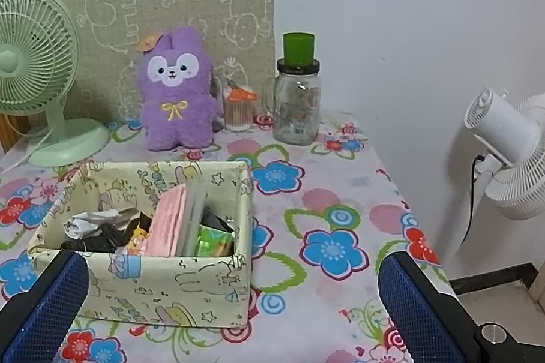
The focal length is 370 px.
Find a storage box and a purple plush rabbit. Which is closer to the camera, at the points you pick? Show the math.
Storage box: pixel (160, 291), depth: about 28.9 cm
Purple plush rabbit: pixel (180, 110), depth: about 61.0 cm
Compare the depths: 28.9 < 61.0
Answer: storage box
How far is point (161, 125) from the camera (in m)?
0.61
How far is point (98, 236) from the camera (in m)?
0.34
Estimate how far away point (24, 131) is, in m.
0.74
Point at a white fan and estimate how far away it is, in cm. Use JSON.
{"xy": [533, 139], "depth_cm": 55.1}
